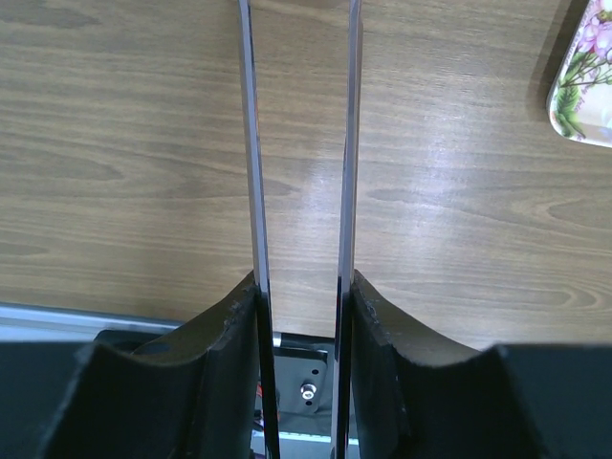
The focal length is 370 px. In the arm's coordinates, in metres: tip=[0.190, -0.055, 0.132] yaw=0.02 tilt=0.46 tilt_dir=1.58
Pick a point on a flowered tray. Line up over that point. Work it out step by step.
Flowered tray: at (580, 93)
Spot straight below the gripper: (305, 184)
Error right in the image ≈ 0.176 m
Error up in the image ≈ 0.061 m
Image right, in the arm's axes = (cos(yaw), sin(yaw)) = (cos(0.02), sin(0.02)) = (1.000, 0.020)
Image up, in the arm's axes = (-sin(yaw), cos(yaw)) = (-0.020, 1.000)
Move = error right · image right + error up · image up = 0.176 · (1.000, 0.020) + 0.061 · (-0.020, 1.000) = (0.175, 0.065) m
New position = tip + move = (0.190, -0.055) + (0.175, 0.065) = (0.365, 0.010) m
Distance to move = √(0.175² + 0.065²) = 0.187 m
Lined up before the move (within 0.02 m)? 0.187 ≥ 0.02, so no
